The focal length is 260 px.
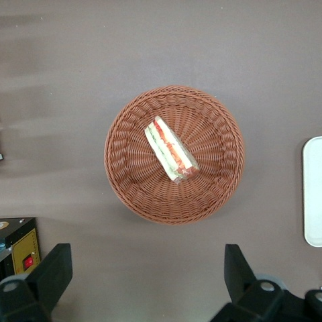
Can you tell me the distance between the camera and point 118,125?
0.542 metres

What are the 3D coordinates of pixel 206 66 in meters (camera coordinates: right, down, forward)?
(0.099, -0.205, 0.564)

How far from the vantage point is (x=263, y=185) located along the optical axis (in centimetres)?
59.8

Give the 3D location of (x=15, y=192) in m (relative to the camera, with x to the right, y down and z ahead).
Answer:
(-0.350, 0.075, 0.633)

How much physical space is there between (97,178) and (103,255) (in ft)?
0.651

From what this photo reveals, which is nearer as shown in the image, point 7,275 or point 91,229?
point 7,275

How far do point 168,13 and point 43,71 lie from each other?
29.9 cm

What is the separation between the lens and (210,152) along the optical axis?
1.894 ft

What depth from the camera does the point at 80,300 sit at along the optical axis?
0.669 m

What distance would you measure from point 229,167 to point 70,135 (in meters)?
0.367

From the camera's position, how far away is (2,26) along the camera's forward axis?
0.576m

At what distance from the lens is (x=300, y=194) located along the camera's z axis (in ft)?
1.954

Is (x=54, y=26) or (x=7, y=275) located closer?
(x=7, y=275)

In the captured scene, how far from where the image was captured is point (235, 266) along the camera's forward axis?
0.390 ft

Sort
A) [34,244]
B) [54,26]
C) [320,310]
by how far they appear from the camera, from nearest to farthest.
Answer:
[320,310]
[54,26]
[34,244]

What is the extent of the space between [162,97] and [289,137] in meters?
0.301

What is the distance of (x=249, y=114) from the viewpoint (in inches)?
22.64

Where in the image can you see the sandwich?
[170,150]
